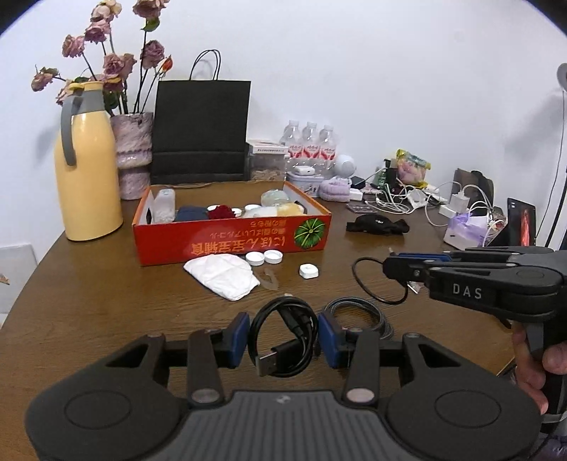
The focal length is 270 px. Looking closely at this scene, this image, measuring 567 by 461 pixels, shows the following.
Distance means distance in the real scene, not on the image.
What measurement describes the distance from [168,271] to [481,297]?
379 millimetres

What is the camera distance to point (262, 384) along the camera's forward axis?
22.9cm

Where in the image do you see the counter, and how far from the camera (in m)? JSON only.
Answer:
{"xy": [106, 301], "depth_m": 0.290}

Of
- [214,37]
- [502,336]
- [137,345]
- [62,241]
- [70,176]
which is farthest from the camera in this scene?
[214,37]

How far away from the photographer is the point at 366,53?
69.0 centimetres

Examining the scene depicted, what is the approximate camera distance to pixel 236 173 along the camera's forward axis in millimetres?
688

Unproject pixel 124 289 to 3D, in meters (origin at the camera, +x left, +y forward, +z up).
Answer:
(0.224, 0.318, -0.047)

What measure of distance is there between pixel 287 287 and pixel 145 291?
19.9 centimetres

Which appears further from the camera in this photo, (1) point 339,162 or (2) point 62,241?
(1) point 339,162

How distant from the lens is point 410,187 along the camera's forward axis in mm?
970

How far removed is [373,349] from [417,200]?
931mm

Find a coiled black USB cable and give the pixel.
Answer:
(283, 340)

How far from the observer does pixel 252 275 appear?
368mm

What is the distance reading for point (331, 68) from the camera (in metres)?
0.697

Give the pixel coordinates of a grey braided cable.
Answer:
(365,312)

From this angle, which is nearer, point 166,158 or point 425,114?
point 166,158

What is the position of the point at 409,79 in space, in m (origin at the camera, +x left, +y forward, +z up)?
(-0.492, 0.781, 0.693)

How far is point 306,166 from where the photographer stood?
2.622 ft

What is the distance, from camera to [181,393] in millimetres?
202

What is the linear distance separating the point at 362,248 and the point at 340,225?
0.366 ft
